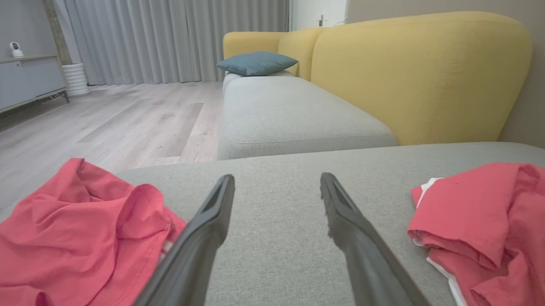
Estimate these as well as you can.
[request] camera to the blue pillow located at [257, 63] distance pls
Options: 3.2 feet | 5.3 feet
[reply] 5.3 feet
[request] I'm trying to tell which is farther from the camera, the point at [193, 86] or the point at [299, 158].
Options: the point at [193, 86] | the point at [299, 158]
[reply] the point at [193, 86]
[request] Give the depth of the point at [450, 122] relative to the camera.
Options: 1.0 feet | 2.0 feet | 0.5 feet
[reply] 2.0 feet
